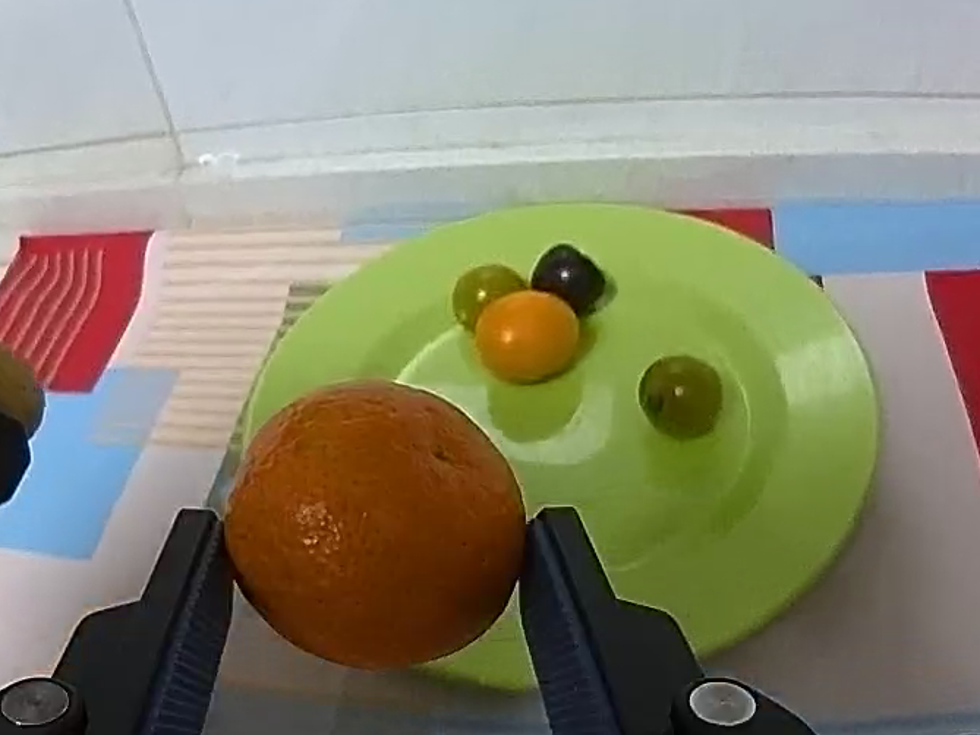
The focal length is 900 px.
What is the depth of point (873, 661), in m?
0.215
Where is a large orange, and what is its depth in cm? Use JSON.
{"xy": [374, 521], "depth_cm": 10.3}
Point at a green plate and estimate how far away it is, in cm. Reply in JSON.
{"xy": [715, 527], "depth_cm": 25.8}
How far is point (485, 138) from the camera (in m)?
0.390
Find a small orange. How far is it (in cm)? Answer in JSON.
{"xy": [528, 336], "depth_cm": 31.4}
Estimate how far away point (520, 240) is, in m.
0.372
